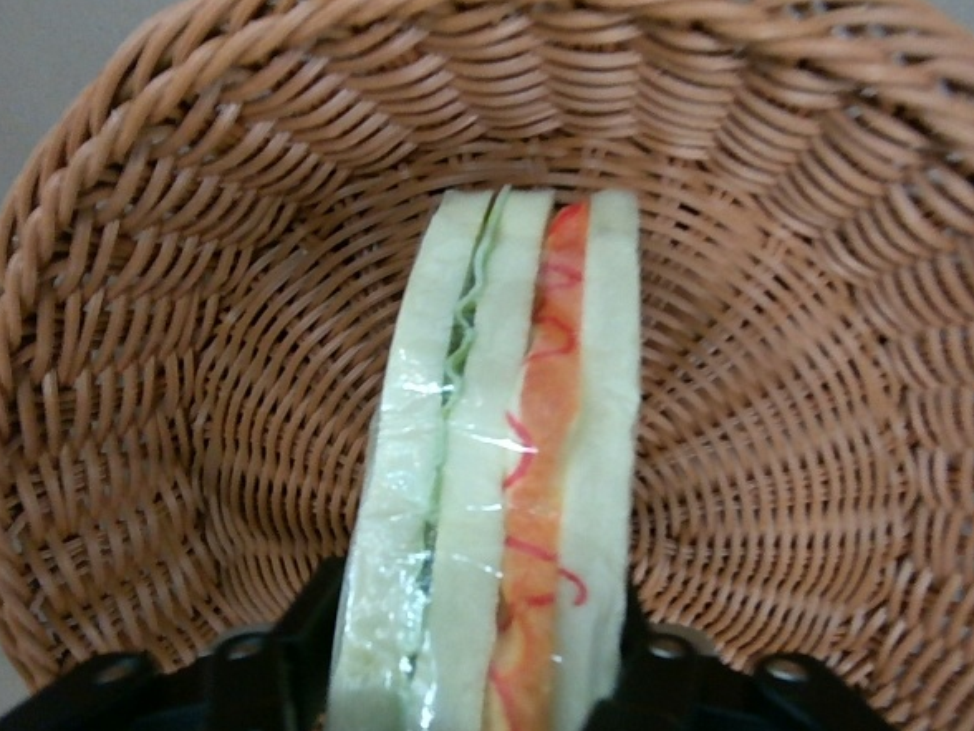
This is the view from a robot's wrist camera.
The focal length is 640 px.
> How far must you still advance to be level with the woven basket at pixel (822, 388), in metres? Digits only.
0.019
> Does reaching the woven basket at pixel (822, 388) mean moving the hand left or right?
right
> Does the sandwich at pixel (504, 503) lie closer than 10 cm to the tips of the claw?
Yes.
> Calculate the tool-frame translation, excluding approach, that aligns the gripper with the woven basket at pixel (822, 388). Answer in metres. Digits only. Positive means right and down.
[0.093, -0.047]
